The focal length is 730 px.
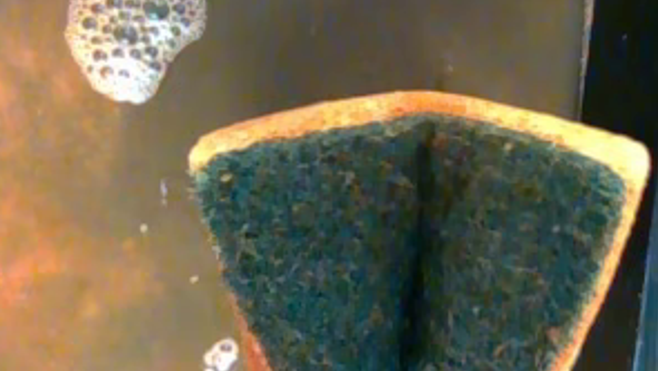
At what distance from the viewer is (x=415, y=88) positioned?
0.19m

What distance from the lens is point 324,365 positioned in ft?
0.27

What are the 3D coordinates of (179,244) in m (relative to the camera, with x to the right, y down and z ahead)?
(-0.038, 0.015, 0.190)

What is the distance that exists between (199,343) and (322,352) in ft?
0.38

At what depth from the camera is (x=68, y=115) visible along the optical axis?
0.618 feet

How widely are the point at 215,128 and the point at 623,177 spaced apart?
0.420ft

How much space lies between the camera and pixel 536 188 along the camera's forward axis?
0.261 ft

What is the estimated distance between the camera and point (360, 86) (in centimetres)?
19.0

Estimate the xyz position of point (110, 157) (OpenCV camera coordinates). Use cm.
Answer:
(-5.4, -0.7, 18.9)

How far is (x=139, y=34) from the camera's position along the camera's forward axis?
188mm

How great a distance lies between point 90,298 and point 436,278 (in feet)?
0.43

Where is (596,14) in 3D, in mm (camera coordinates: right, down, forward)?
(72, -46, 190)

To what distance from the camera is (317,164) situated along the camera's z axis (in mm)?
84

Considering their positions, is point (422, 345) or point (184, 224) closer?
point (422, 345)

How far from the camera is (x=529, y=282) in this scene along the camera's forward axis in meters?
0.08

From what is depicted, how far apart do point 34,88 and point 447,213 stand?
13.9 cm

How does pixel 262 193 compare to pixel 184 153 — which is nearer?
pixel 262 193

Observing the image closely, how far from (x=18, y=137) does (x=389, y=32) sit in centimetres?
9.7

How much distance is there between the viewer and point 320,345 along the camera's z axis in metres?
0.08

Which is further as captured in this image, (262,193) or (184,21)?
(184,21)

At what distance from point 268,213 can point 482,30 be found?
125 mm
